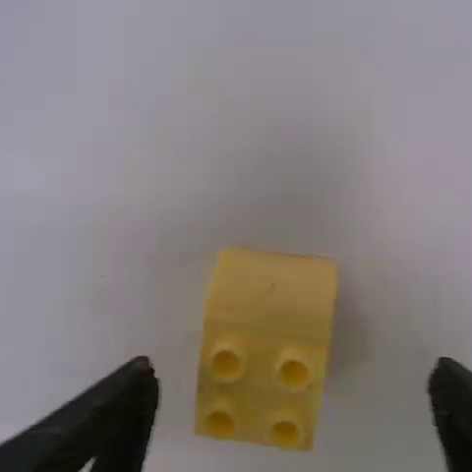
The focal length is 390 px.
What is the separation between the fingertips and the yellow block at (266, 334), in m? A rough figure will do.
0.02 m.
